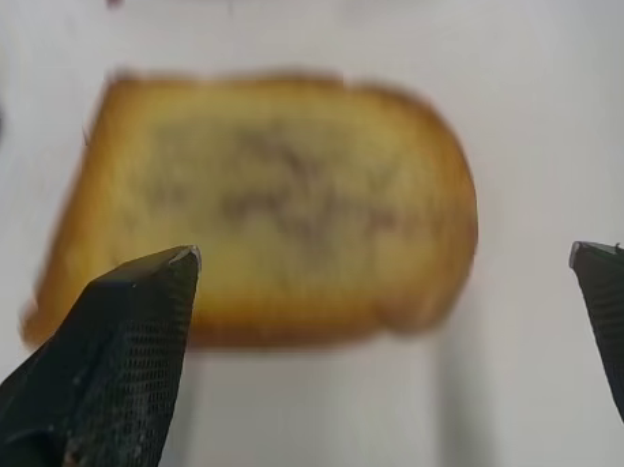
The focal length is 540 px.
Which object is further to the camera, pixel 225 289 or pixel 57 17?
pixel 57 17

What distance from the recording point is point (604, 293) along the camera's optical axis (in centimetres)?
9.0

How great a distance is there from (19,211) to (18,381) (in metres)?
0.160

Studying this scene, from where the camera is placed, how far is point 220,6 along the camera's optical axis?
266mm

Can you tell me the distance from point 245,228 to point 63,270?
5.5 centimetres

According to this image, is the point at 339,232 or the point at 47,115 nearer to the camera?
the point at 339,232

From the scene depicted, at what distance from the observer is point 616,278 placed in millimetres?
85

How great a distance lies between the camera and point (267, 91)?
205mm

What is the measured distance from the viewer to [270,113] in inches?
7.82

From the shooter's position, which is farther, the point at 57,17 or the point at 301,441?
the point at 57,17

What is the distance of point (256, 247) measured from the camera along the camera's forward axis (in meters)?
0.167

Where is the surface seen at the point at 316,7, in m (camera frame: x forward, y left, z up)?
(0.261, -0.002, 0.111)

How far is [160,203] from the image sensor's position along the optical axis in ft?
0.585

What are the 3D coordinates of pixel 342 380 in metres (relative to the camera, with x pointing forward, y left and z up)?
(0.160, -0.009, -0.043)

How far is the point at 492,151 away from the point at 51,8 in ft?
0.743

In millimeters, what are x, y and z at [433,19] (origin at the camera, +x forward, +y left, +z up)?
(251, -58, 102)

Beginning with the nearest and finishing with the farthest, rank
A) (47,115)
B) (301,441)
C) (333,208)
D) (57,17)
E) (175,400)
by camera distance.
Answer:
1. (175,400)
2. (301,441)
3. (333,208)
4. (47,115)
5. (57,17)

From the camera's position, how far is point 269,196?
17.7 centimetres

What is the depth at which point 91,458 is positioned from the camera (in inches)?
2.49

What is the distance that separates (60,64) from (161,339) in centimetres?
20.9

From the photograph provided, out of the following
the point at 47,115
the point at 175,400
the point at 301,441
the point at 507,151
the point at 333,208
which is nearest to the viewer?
the point at 175,400

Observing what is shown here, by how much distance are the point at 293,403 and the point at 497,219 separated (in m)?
0.094

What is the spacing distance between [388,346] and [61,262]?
0.102 meters
